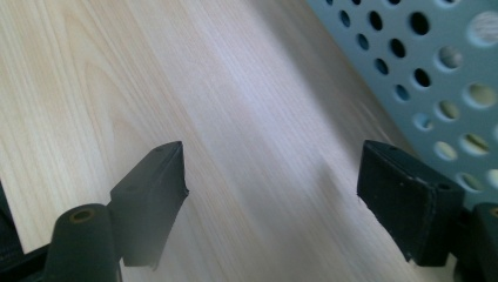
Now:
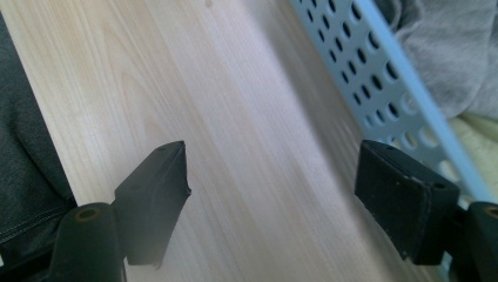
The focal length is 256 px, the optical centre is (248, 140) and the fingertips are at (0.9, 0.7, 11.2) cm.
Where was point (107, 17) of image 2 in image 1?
[69, 1]
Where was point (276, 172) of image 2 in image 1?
[282, 169]
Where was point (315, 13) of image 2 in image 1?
out of view
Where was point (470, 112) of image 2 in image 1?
out of view
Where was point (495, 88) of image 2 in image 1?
out of view
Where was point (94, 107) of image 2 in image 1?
[49, 105]
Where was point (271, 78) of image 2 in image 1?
[270, 58]
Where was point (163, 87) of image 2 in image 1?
[137, 77]
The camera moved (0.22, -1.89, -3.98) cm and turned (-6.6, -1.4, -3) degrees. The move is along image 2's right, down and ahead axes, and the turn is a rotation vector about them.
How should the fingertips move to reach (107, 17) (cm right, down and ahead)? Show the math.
In image 1: (69, 1)
Lens distortion: small
Corrected for the turn = (69, 1) rotated by (6.6, 1.4, 3) degrees = (74, -47)
Disparity in y = -47 − 17 = -64 px
Pixels from centre = -47 − 140 = -187 px
Depth = (focal length × move down − pixels from centre × move ahead) / disparity = (256 × (-1.89) − (-187) × (-3.98)) / (-64) = (-483.84 − 744.26) / (-64) = -1228.1 / (-64) = 19.2 cm
Right of the camera ≈ -10.7 cm
Down from the camera ≈ -9.4 cm
From the fingertips = (right, down, depth) − fingertips = (-10.7, -9.4, 19.2) − (0.9, 0.7, 11.2) = (-11.6, -10.1, 8.0) cm
Between the fingers? no
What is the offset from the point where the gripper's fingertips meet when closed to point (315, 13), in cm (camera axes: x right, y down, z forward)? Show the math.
In image 1: out of view, so can't triangulate
Depth by eye ≈ 14.7 cm
Right of the camera = (x − centre x) × depth / focal length = (315 − 248) × 14.7 / 256 = 3.8 cm
Down from the camera = (y − centre y) × depth / focal length = (13 − 140) × 14.7 / 256 = -7.3 cm
From the fingertips = (right, down, depth) − fingertips = (3.8, -7.3, 14.7) − (0.9, 0.7, 11.2) = (2.9, -8.0, 3.5) cm
Between the fingers? no
